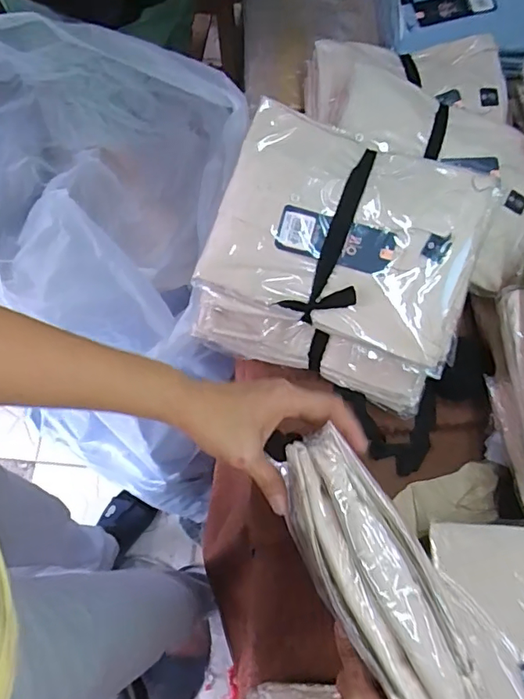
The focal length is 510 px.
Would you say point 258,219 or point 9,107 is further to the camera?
point 9,107

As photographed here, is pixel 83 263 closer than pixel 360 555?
No

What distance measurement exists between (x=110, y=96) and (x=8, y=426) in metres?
0.840

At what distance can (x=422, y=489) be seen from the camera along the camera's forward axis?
2.106ft

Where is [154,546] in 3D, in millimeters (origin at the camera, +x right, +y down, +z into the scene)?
(-251, 461, 1188)

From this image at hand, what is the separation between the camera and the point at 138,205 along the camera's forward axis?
110.9 centimetres

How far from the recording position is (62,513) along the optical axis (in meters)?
0.841

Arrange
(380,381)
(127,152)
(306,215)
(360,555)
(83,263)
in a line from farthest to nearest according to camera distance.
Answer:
(127,152) > (83,263) > (380,381) > (306,215) > (360,555)

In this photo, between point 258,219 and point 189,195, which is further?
point 189,195

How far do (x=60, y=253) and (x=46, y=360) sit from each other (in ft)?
1.878

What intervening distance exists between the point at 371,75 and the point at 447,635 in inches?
23.86

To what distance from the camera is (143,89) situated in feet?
2.629

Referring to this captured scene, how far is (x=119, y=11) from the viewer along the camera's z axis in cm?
71.2

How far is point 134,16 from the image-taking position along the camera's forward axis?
0.744 meters

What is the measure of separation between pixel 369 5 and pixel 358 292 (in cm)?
59.1

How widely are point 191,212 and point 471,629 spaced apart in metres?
0.862

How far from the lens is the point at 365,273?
53.2 centimetres

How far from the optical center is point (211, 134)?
862mm

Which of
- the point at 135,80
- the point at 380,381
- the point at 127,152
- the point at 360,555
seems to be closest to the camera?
the point at 360,555

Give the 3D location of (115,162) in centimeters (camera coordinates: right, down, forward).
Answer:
(-29.7, -38.0, 103.1)

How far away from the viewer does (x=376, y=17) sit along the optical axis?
2.645 feet

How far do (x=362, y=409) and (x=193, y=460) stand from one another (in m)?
0.563

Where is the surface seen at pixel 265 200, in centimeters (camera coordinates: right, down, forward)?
(0.4, -15.5, 53.0)
